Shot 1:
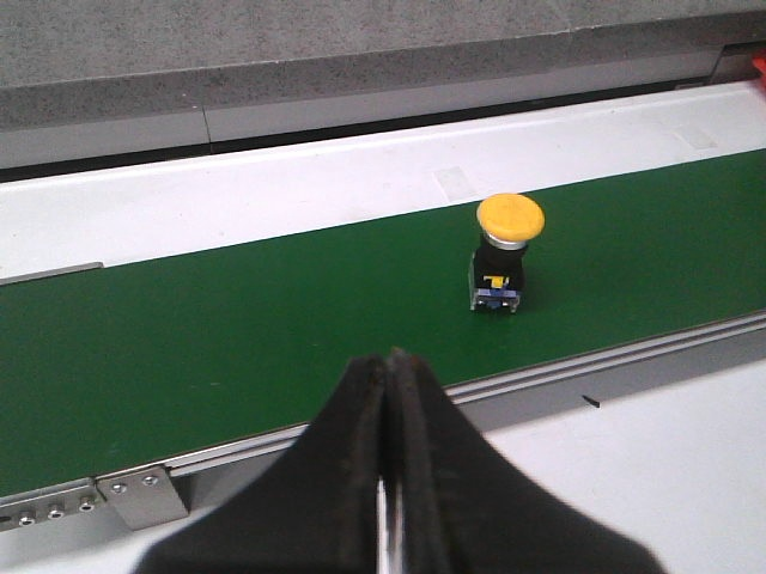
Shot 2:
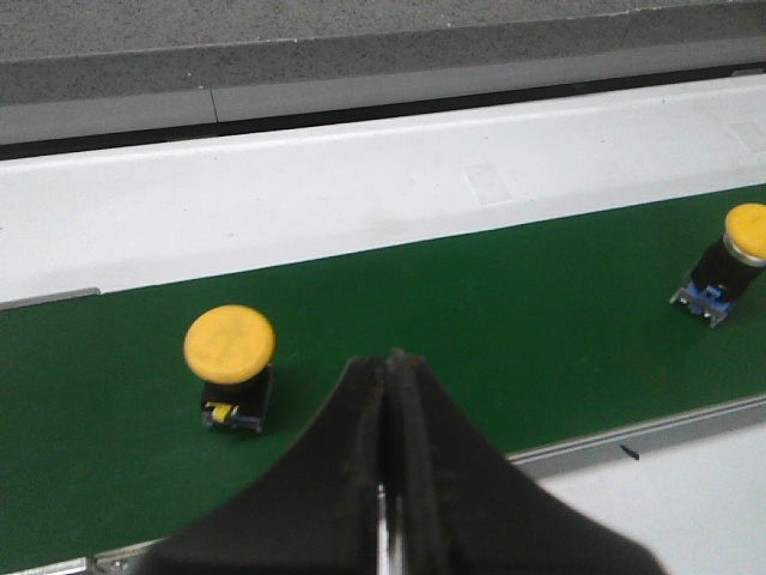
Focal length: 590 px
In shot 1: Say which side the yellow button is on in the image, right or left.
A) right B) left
A
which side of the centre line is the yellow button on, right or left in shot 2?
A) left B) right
A
